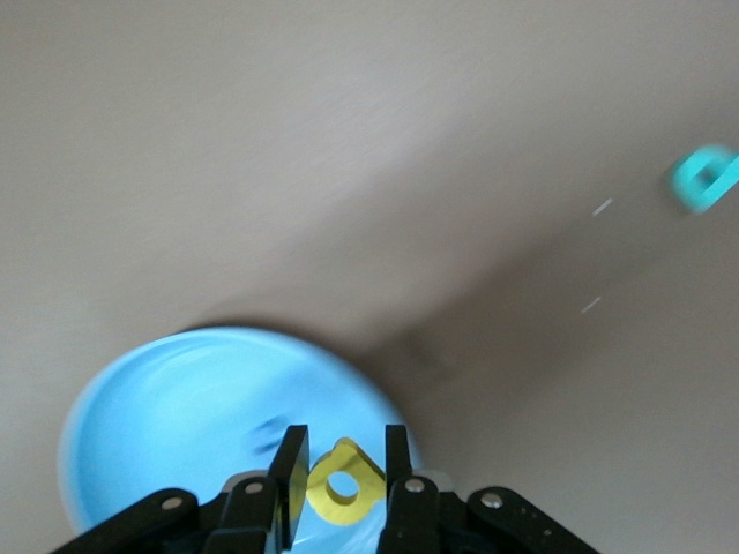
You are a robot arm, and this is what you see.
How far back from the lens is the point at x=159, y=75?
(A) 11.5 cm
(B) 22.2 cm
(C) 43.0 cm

B

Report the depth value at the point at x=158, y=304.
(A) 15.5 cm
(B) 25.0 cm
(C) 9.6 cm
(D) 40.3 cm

B

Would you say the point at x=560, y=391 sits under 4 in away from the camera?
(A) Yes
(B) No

B

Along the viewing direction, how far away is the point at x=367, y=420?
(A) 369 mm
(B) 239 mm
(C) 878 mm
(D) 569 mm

B

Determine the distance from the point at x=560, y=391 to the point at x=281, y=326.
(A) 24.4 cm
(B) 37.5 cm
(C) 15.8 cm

C

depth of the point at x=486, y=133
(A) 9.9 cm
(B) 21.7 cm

B

